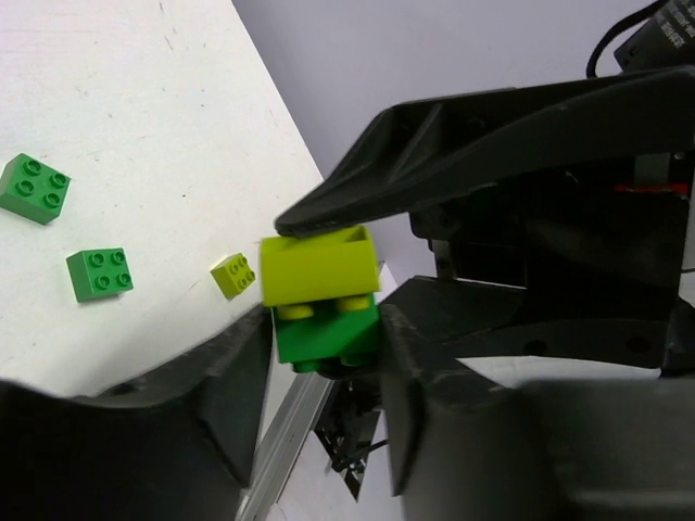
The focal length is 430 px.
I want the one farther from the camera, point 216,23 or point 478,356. Point 216,23
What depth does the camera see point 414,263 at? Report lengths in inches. 30.6 inches
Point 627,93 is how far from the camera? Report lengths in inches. 4.6 inches
